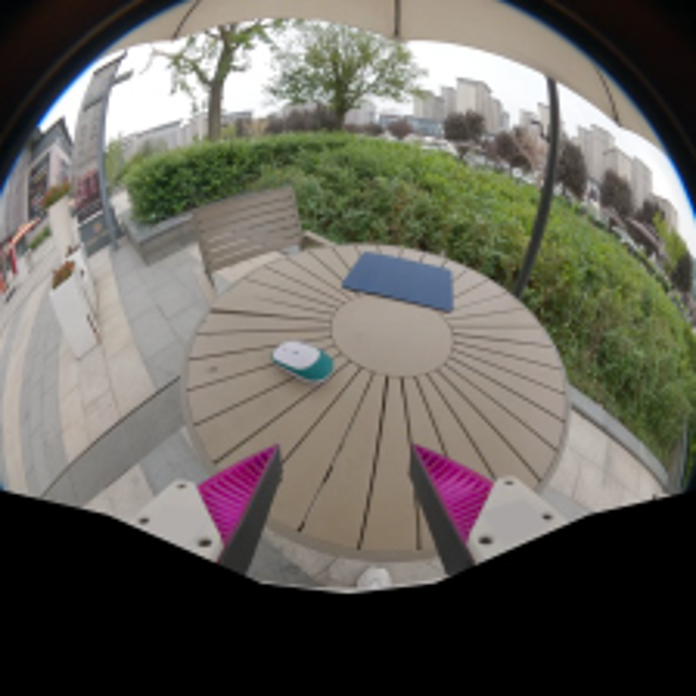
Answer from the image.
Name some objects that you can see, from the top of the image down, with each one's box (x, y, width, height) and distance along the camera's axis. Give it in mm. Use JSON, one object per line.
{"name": "wooden slatted chair", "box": [193, 186, 124, 103], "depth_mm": 995}
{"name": "dark blue mouse pad", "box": [342, 252, 112, 59], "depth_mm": 633}
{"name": "white and teal mouse", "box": [273, 342, 59, 40], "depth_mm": 398}

